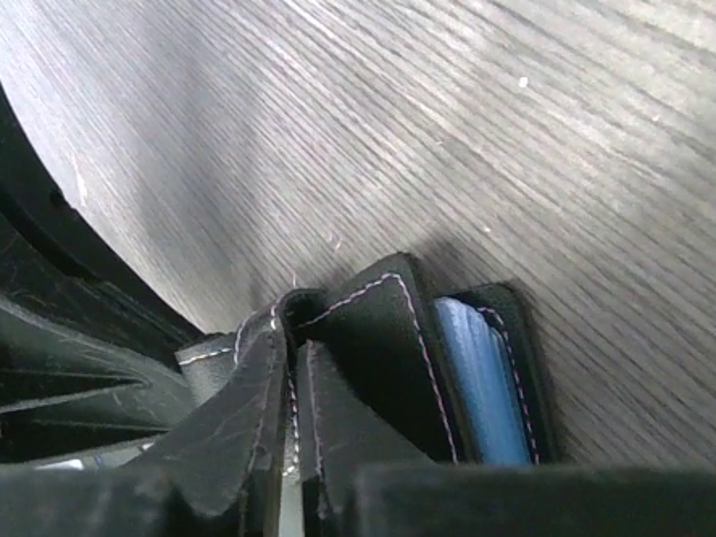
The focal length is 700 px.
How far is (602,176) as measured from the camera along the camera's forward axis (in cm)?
10.4

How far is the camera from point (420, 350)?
12.9cm

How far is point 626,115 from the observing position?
0.099 m

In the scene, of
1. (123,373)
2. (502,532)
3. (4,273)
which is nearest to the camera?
(502,532)

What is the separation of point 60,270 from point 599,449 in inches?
4.98

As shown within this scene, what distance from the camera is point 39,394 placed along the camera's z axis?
17.3 centimetres

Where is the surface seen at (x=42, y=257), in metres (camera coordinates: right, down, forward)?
(-0.077, -0.003, 0.164)

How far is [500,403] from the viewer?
0.405 feet

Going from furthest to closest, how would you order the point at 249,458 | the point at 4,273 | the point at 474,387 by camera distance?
the point at 4,273 → the point at 474,387 → the point at 249,458

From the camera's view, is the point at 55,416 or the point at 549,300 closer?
the point at 549,300

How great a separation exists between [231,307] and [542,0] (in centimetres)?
13.5

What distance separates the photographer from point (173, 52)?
200 millimetres

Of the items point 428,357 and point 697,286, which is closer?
point 697,286

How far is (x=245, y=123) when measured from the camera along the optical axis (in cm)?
17.8

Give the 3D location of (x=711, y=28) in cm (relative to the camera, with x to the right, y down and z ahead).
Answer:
(4.3, -2.9, 8.8)

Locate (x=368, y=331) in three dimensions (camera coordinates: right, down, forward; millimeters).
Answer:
(2, 12, 139)

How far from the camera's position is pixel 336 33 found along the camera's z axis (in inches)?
5.57

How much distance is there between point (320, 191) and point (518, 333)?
2.39 inches

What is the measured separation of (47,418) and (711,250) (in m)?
0.169

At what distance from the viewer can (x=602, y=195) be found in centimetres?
10.4

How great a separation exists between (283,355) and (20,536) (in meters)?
0.097

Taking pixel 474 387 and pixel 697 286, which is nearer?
pixel 697 286
